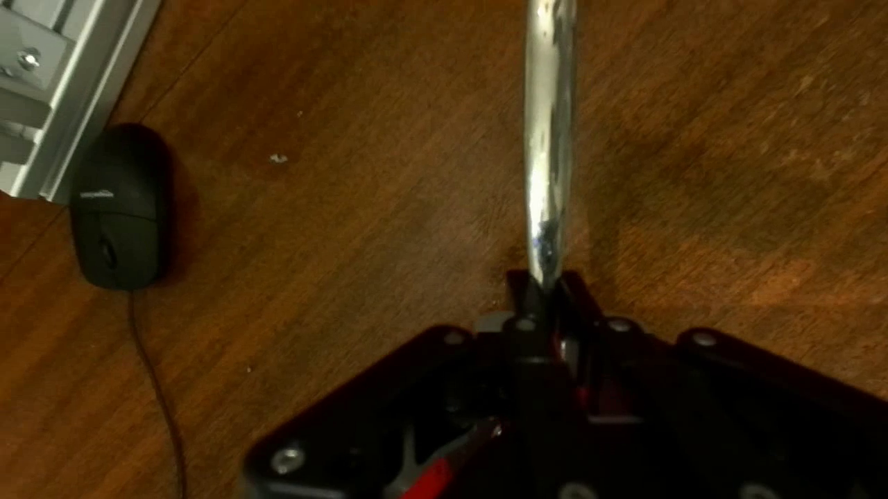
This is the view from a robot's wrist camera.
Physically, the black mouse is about 4.1 inches in length.
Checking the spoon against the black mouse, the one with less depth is the spoon.
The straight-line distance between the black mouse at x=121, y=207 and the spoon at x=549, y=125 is 10.9 inches.
